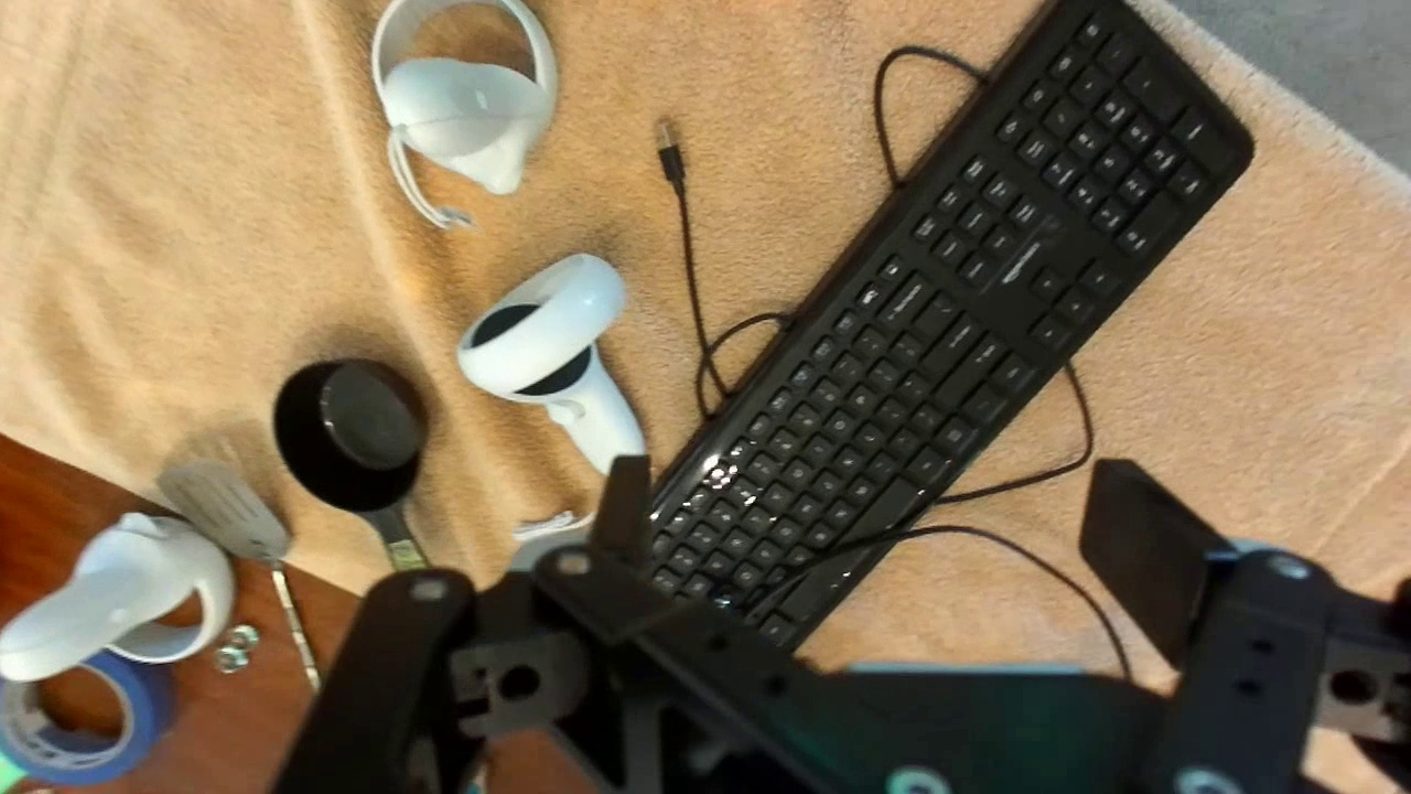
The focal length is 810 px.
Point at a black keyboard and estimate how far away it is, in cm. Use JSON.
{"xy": [1070, 174], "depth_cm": 42.3}
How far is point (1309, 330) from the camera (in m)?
0.461
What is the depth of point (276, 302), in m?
0.473
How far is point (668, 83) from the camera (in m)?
0.434
